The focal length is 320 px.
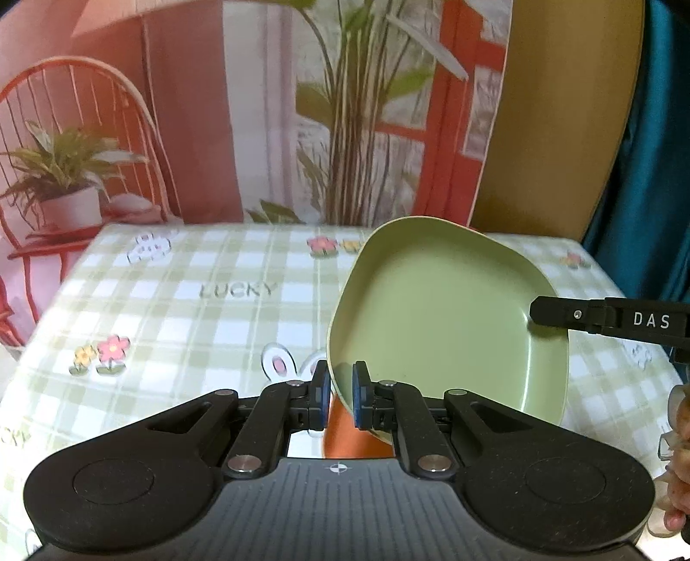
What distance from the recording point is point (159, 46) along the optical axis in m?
0.264

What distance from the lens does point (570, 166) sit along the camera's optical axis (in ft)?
1.412

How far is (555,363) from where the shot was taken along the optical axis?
0.161m

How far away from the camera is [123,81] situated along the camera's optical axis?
0.282 metres

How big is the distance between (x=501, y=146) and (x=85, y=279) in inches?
25.22

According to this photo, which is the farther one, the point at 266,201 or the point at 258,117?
the point at 266,201

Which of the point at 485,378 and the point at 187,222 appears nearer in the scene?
the point at 485,378

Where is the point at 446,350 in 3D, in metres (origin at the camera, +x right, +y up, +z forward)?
(0.061, -0.039, 0.183)

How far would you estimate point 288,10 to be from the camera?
26.8cm

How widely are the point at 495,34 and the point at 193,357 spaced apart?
20.51 inches

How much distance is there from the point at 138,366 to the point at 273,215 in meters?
0.321

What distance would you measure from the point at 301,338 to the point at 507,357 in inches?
7.65

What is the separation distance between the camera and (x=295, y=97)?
0.361 m

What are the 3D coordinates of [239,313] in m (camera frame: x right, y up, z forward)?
(-0.108, -0.030, 0.326)

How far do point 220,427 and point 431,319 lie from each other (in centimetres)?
14.6

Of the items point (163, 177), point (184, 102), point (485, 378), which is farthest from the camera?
point (163, 177)

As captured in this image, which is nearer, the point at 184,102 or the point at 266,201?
the point at 184,102

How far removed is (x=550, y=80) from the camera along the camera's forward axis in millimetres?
334

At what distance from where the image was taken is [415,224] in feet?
0.649

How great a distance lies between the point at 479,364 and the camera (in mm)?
179

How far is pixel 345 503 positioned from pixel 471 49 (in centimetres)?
46.1

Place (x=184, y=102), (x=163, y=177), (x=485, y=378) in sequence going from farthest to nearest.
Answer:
(x=163, y=177) > (x=184, y=102) > (x=485, y=378)

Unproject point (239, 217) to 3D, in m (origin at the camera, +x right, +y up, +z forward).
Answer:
(-0.166, 0.108, 0.499)
